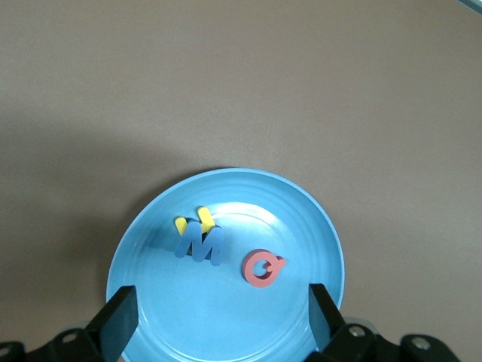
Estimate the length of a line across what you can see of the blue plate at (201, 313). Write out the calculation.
Actual size ≈ 19.0 cm
Edge pixels: (111, 265), (343, 265)
Size in the image = 343 - 111 = 232 px
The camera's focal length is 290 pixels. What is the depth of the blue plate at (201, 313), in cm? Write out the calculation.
Distance = focal length × actual size / size in the image = 290 × 19.0 / 232 = 23.8 cm
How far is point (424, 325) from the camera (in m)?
0.316
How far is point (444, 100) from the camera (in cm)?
30.4
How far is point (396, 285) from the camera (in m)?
0.304
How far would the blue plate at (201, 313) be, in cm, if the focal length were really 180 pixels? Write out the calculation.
Distance = focal length × actual size / size in the image = 180 × 19.0 / 232 = 14.7 cm
